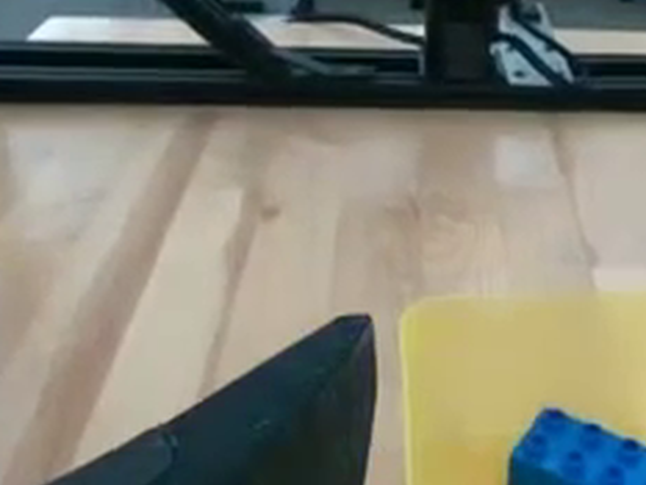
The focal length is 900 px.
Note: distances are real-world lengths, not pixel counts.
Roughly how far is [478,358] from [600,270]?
150mm

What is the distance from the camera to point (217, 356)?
1.417 feet

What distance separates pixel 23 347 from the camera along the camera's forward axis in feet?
1.468

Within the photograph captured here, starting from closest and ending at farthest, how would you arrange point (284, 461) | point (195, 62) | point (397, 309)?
point (284, 461), point (397, 309), point (195, 62)

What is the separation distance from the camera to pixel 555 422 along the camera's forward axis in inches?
13.78

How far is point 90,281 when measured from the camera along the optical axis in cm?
49.0

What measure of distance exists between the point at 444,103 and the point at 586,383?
1.095 ft

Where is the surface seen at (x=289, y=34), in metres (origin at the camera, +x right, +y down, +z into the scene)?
(-0.026, -0.175, 0.772)

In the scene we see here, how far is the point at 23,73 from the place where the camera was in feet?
2.250

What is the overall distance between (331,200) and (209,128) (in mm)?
133

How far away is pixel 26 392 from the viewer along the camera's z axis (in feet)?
1.383

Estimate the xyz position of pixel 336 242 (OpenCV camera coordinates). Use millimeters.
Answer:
(10, 0, 509)

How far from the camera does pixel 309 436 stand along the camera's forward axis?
84mm

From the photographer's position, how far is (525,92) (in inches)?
25.33

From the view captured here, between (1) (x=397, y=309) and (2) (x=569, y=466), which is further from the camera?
(1) (x=397, y=309)

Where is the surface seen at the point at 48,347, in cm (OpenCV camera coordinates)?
(-12.1, 4.7, 44.6)

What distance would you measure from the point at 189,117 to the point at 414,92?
0.517ft

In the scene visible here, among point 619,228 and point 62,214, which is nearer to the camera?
point 619,228

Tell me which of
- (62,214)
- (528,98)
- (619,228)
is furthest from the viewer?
(528,98)

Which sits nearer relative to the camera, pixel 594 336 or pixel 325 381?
pixel 325 381

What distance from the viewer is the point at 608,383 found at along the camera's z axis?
1.181ft

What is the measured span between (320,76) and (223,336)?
0.271m
